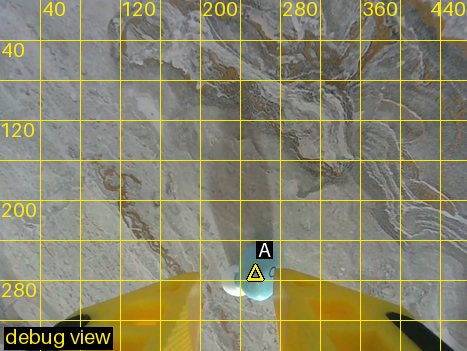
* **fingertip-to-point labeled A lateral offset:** right by 7mm
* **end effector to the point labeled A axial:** 12mm
